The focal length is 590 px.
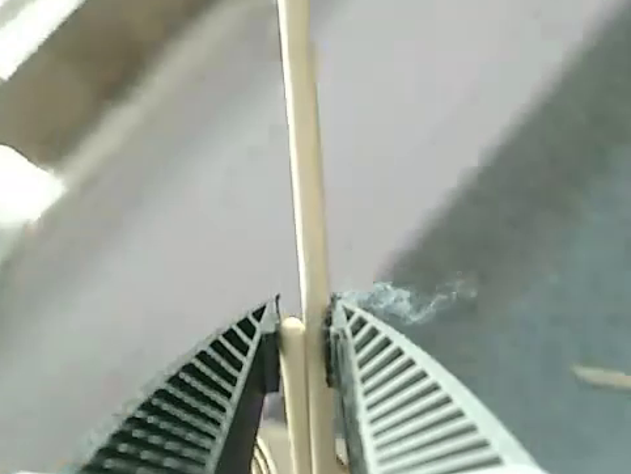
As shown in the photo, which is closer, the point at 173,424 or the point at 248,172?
the point at 173,424

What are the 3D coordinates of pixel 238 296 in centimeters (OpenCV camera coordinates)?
(-6.1, 4.7, 47.1)

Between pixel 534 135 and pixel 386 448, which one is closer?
pixel 386 448

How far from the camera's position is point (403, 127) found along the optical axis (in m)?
0.491

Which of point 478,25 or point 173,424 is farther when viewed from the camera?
point 478,25

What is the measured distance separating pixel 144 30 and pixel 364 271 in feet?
0.909

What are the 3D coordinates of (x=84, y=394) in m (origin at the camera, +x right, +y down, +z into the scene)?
(-0.169, 0.115, 0.435)

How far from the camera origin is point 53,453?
1.448 feet

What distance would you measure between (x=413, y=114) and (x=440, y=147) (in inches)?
1.84

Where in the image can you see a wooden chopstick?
[297, 111]

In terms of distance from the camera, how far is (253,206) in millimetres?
447

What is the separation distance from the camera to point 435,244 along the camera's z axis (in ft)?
1.717

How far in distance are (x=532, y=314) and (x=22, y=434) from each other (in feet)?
1.231

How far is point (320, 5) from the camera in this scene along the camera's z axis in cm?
41.0

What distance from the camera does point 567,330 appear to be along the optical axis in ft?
1.355

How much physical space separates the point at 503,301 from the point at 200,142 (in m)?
0.254

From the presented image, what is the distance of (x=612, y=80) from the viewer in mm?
518

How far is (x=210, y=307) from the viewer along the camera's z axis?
46.2cm
